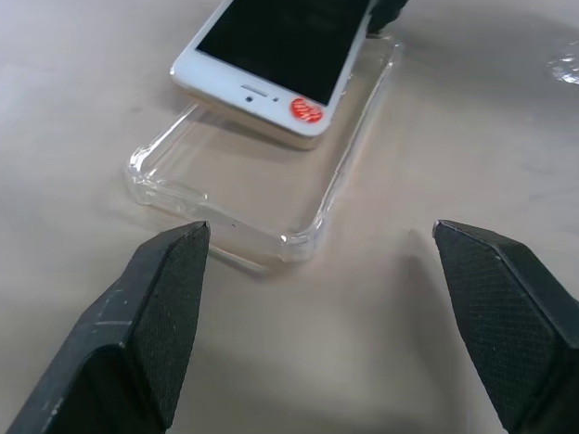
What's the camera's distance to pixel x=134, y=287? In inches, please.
About 2.5 inches

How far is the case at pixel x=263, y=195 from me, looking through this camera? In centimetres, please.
About 11.9 centimetres

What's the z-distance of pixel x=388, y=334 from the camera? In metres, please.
About 0.098 metres

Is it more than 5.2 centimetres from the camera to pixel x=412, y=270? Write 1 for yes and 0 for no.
1

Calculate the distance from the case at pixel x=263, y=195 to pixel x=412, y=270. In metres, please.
About 0.052 metres

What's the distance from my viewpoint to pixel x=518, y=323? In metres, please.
About 0.065 metres

